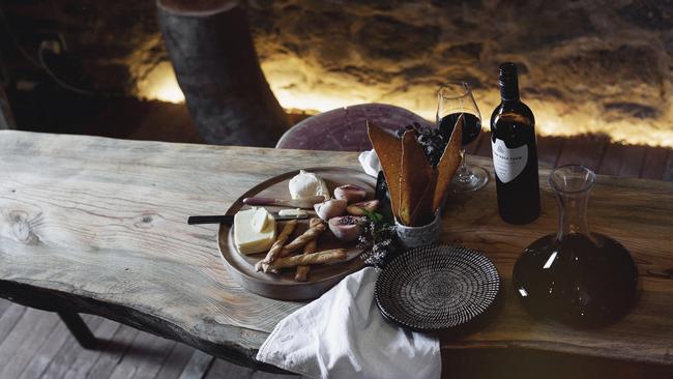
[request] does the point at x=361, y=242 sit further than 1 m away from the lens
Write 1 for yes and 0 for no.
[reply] 1
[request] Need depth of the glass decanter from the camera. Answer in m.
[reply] Roughly 1.82 m.
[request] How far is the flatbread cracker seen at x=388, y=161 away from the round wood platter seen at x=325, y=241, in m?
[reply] Roughly 0.20 m.
